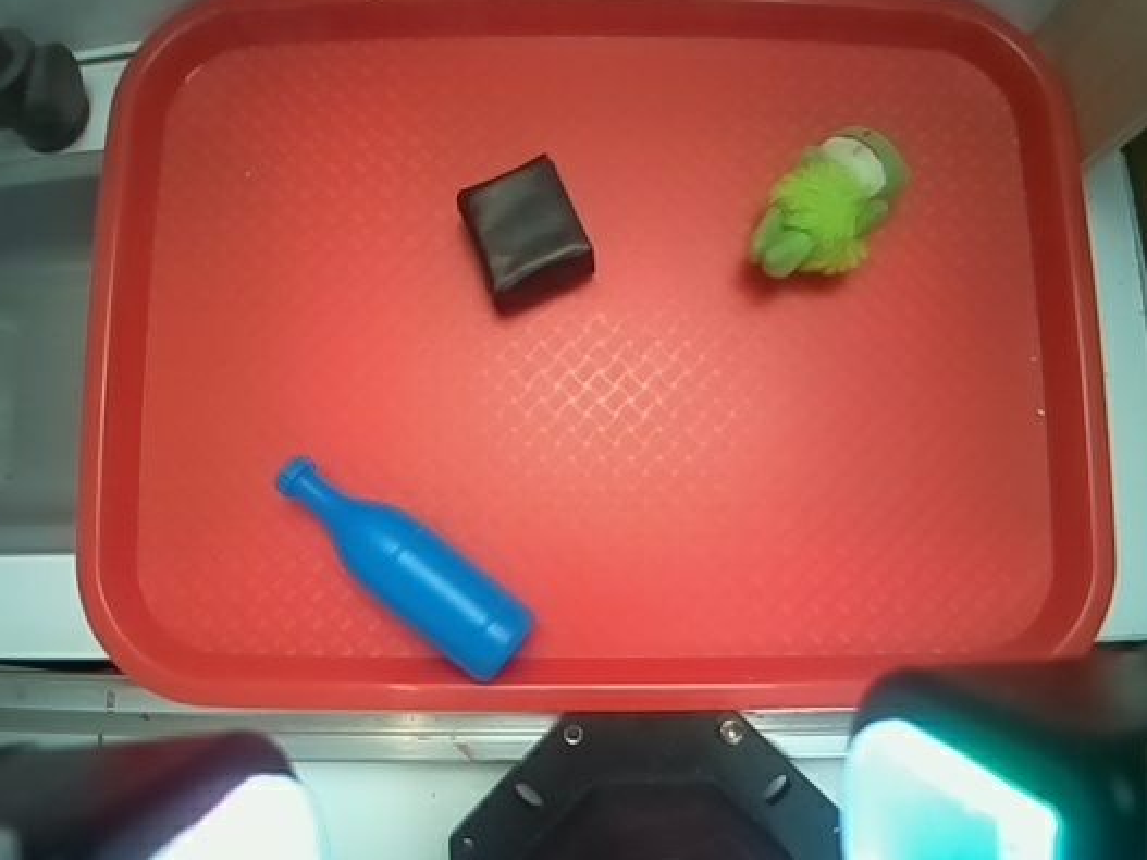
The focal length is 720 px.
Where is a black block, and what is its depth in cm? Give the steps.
Position in the image: (523, 227)
Endpoints: (499, 176), (550, 292)
Apparent size = √((550 - 499)² + (292 - 176)²) = 127 px
Actual size ≈ 5.0 cm
Distance from the camera = focal length × actual size / apparent size = 720 × 5.0 / 127 = 28.3 cm
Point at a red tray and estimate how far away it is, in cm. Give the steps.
Position in the image: (804, 536)
Endpoints: (90, 350), (1098, 350)
Apparent size = 1098 - 90 = 1008 px
Actual size ≈ 40.8 cm
Distance from the camera = focal length × actual size / apparent size = 720 × 40.8 / 1008 = 29.1 cm
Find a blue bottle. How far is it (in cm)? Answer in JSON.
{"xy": [403, 573], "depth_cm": 26.6}
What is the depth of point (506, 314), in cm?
29.5
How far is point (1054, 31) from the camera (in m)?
0.287
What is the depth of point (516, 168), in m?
0.285
